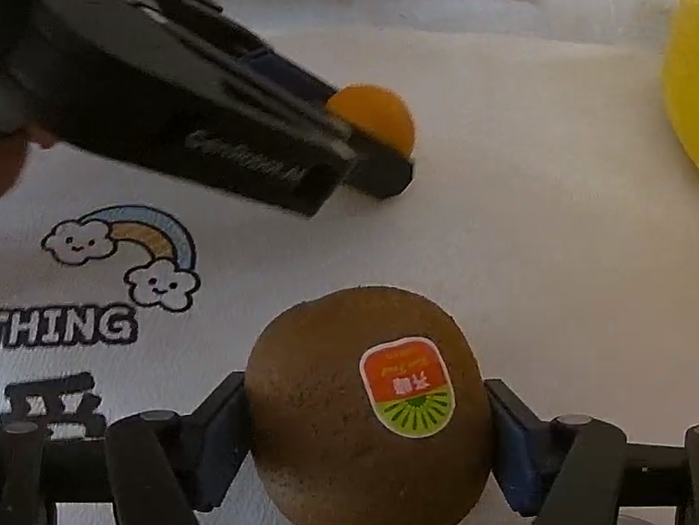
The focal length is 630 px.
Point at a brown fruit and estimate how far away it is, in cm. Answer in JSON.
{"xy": [366, 483], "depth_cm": 10.8}
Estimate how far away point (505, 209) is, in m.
0.230
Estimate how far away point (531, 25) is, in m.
0.317
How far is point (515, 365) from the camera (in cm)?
18.6
